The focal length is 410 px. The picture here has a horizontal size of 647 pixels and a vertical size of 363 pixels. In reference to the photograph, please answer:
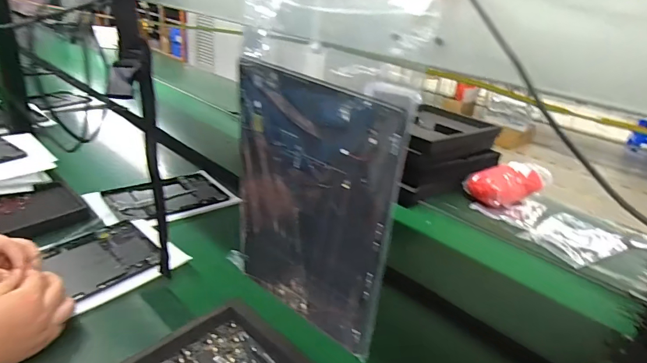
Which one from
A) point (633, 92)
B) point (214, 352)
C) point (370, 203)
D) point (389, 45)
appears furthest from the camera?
point (214, 352)

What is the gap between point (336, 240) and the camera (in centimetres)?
32.8

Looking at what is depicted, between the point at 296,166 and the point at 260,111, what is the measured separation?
0.057 metres

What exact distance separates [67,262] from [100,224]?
0.340 feet

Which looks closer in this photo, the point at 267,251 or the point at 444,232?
the point at 267,251

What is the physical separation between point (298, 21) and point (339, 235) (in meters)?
0.167

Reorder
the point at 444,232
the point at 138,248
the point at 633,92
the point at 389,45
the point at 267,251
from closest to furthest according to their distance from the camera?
1. the point at 633,92
2. the point at 389,45
3. the point at 267,251
4. the point at 138,248
5. the point at 444,232

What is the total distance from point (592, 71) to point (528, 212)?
948mm

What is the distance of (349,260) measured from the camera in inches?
12.86

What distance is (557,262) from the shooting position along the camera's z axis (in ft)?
2.735

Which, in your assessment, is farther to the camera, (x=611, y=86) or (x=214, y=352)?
(x=214, y=352)

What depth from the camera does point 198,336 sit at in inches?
20.95

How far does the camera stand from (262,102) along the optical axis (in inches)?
13.24

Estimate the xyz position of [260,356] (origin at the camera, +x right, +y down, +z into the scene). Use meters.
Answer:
(-0.081, 0.223, 0.511)

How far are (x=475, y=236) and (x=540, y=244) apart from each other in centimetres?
14.2

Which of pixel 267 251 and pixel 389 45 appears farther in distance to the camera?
pixel 267 251

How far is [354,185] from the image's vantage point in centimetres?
30.0

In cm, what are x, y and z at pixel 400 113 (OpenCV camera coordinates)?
(4.8, -4.2, 25.4)

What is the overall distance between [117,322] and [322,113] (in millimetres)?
462

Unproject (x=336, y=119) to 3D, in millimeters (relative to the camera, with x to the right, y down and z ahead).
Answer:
(9, -43, 284)

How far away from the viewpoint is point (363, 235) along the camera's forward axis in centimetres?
30.9

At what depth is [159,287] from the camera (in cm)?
62.7

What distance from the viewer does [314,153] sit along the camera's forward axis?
1.017 feet
